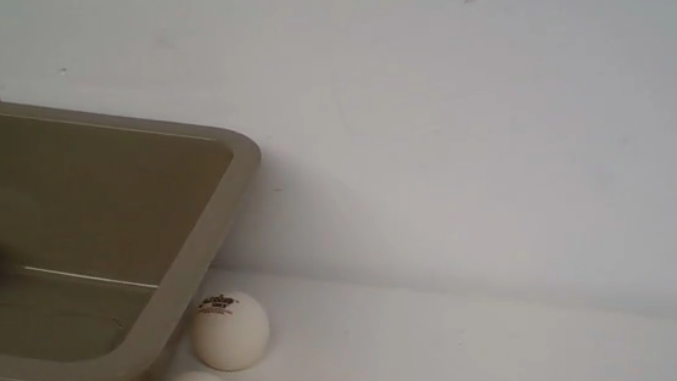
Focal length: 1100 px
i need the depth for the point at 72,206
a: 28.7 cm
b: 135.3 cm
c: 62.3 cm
c
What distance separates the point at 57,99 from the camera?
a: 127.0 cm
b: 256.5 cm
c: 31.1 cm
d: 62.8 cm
d
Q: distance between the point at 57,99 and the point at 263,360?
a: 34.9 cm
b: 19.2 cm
b
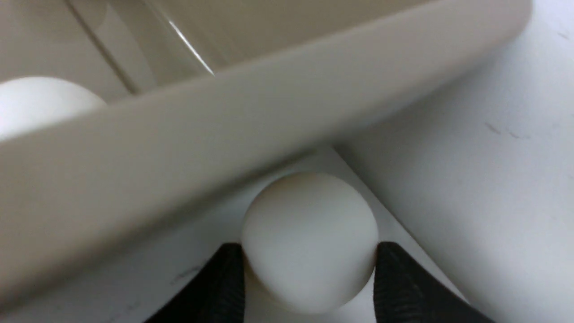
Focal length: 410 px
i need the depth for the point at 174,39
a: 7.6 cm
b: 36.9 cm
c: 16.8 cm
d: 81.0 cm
c
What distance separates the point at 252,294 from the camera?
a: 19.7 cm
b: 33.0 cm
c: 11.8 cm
c
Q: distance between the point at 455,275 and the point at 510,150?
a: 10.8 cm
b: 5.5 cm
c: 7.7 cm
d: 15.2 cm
b
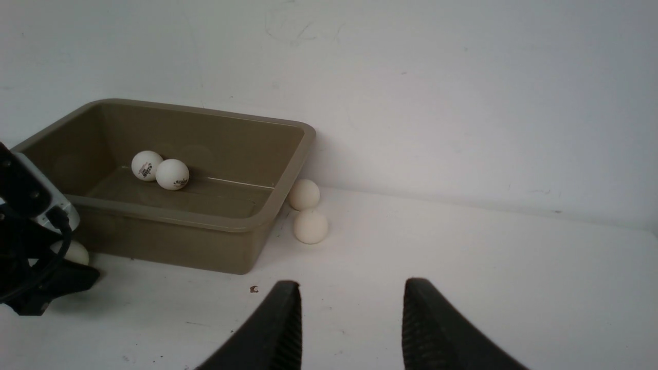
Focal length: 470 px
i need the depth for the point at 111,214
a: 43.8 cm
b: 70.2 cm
a
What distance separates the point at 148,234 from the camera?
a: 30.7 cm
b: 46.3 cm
b
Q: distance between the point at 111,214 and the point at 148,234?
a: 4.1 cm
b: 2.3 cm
a
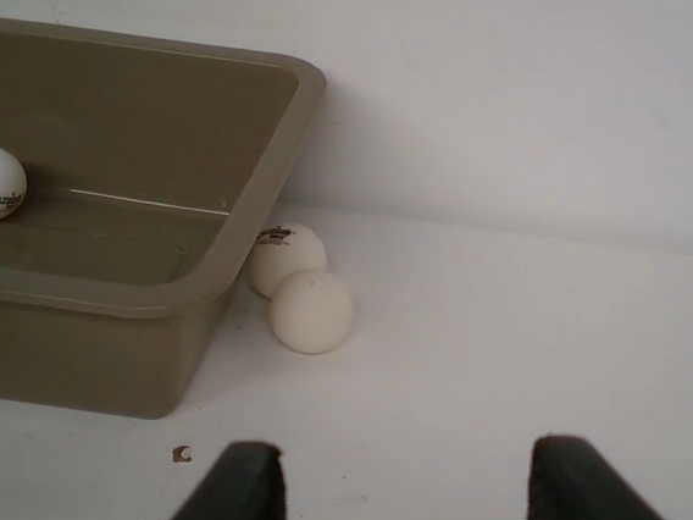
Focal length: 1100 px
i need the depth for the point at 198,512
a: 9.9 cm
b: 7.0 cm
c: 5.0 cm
a
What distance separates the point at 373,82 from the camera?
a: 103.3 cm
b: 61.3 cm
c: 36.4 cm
b
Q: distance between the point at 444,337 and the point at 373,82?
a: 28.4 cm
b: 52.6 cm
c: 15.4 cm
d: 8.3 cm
c
